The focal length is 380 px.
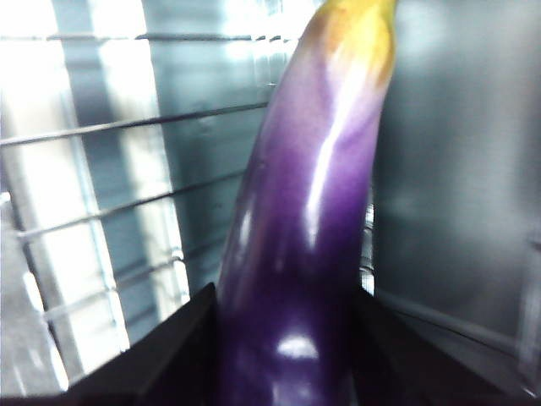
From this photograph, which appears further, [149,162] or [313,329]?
[149,162]

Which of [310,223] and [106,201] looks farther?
[106,201]

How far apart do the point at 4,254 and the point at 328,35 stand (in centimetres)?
15.0

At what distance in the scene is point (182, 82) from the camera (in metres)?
0.191

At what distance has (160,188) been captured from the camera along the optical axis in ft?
0.642

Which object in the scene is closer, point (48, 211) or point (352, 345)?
point (352, 345)

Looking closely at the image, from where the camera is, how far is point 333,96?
0.296 ft

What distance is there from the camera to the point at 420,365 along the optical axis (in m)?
0.073

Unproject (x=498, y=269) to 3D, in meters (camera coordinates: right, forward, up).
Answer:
(0.114, 0.198, -0.035)

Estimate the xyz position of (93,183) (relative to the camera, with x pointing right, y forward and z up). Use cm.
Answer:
(-8.3, 17.4, 0.8)

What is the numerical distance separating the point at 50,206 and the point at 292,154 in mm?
125

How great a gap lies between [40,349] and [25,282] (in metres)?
0.033

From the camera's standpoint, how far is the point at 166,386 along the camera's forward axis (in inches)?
2.94

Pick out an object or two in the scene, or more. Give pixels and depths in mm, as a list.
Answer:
- eggplant (304, 255): 89 mm

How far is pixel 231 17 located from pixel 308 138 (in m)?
0.144

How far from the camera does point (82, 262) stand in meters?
0.178

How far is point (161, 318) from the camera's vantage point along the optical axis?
0.694 feet

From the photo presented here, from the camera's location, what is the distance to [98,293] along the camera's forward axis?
0.605ft
